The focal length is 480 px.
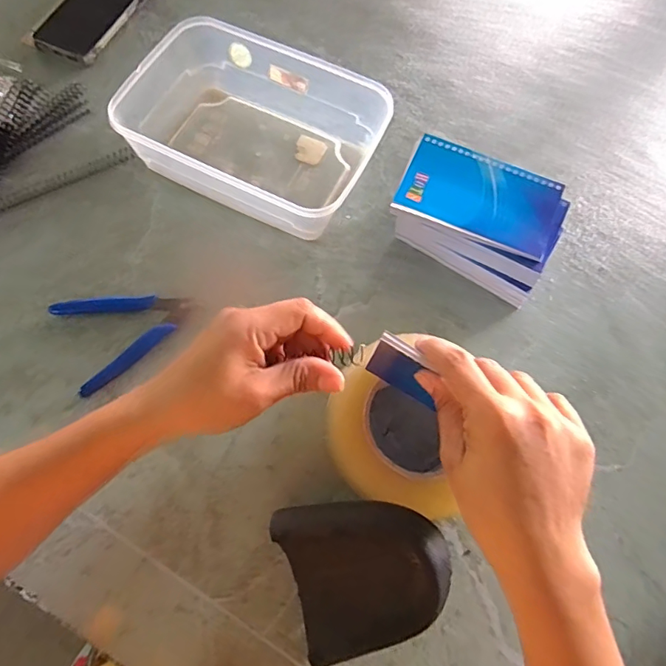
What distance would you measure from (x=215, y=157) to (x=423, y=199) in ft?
0.709

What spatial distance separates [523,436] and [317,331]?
0.401ft

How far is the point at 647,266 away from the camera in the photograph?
47.4 cm

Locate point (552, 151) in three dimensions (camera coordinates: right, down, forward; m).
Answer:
(0.234, -0.196, 0.518)

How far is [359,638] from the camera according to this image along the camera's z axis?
33.3 centimetres

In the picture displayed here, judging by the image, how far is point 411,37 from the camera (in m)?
0.568

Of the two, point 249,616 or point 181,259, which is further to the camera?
point 181,259

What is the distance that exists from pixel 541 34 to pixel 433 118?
0.641ft

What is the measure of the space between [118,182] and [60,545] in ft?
1.083

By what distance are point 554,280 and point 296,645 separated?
14.74 inches

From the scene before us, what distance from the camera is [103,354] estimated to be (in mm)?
409

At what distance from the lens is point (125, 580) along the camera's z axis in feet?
1.187

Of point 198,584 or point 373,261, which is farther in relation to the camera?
point 373,261

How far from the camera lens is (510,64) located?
1.824 feet

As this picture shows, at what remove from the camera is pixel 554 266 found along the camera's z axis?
465 millimetres

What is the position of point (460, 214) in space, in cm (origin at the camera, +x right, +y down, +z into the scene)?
(10.9, -10.3, 41.4)

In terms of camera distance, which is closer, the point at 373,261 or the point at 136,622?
the point at 136,622

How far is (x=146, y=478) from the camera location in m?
0.385

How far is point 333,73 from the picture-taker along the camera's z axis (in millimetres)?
450

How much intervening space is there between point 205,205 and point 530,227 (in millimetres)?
300

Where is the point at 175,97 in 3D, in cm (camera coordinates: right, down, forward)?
(-16.6, -24.8, 48.2)
